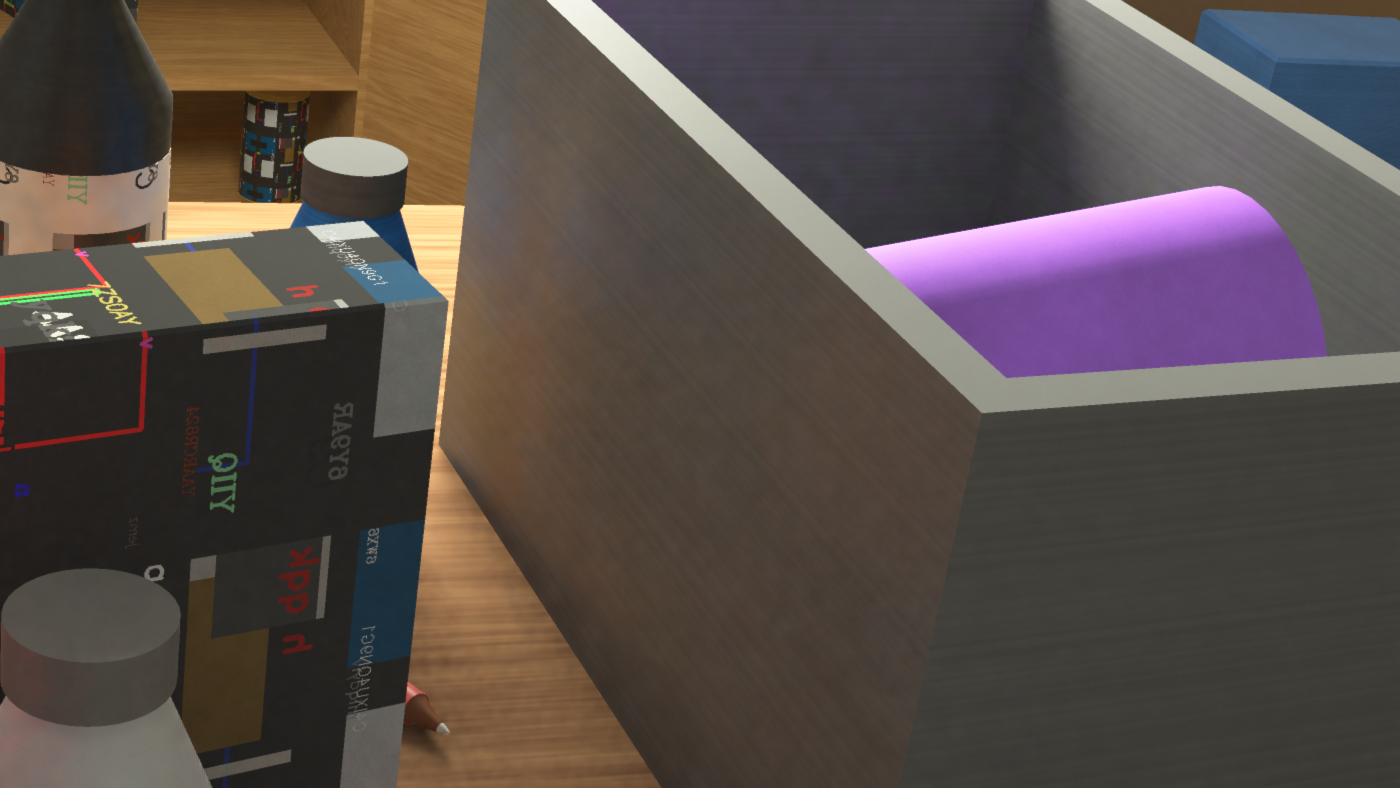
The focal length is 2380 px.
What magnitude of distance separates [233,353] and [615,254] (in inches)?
8.45

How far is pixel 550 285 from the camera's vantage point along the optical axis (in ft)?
2.26

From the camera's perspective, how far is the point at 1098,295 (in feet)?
1.88

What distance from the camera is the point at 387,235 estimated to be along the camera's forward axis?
68.6cm

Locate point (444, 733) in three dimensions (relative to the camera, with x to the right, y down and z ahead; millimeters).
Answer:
(-68, 91, 636)

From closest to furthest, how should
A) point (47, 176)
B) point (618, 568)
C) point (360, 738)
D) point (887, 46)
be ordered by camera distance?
point (360, 738), point (618, 568), point (47, 176), point (887, 46)

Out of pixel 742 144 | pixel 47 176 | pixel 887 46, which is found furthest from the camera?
pixel 887 46

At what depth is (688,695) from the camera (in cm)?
61.7

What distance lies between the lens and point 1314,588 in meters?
0.54

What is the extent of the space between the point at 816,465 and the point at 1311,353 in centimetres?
13.3

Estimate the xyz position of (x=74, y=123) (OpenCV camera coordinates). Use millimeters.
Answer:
(-185, -80, 702)

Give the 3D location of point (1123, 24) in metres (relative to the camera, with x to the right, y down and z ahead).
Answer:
(0.132, -0.115, 0.742)

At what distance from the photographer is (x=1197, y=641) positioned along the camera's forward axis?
21.03 inches

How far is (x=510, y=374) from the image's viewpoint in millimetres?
723

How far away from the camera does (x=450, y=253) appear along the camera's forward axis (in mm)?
931

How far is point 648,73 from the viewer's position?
63.3cm

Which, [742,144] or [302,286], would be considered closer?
[302,286]

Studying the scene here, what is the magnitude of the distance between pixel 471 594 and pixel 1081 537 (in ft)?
0.84

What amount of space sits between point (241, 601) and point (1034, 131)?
1.319ft

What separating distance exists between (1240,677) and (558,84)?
258 mm

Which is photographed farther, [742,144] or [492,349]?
[492,349]

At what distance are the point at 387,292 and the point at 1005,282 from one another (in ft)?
0.57

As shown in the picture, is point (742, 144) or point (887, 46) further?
point (887, 46)
